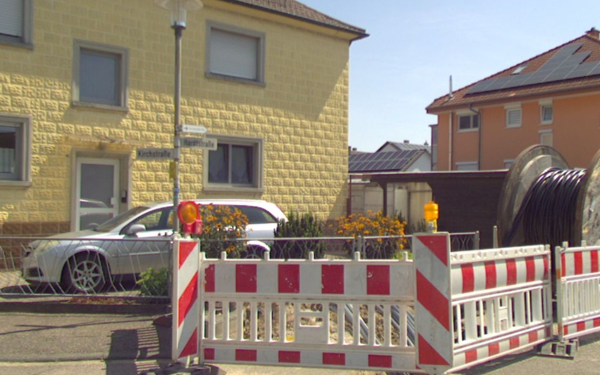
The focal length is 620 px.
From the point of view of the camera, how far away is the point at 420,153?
58156mm

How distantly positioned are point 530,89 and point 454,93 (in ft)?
18.0

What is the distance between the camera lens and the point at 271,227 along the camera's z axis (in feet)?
37.5

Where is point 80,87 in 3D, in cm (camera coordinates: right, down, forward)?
(-504, -223, 1437)

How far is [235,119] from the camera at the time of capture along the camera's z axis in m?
16.7

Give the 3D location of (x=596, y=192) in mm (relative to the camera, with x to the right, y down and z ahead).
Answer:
(4141, 69, 8679)

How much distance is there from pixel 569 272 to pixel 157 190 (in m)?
10.8

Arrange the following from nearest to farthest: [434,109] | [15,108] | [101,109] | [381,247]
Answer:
1. [381,247]
2. [15,108]
3. [101,109]
4. [434,109]

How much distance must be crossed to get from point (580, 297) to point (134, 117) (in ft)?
36.3

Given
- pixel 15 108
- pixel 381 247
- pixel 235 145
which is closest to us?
pixel 381 247

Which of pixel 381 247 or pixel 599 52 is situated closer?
pixel 381 247

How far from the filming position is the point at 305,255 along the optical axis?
30.5 ft

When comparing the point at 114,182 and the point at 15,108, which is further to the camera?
the point at 114,182

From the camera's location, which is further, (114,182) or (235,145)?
(235,145)

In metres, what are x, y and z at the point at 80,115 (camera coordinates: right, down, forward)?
(-4.94, -1.58, 14.08)

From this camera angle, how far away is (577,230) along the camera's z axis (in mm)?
8573

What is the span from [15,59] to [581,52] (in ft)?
96.0

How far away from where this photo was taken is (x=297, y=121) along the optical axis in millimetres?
18045

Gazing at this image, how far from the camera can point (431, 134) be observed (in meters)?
40.2

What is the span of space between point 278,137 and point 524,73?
21496 mm

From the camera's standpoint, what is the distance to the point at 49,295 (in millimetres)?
9949

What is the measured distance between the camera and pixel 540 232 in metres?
9.37

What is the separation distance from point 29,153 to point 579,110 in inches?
991
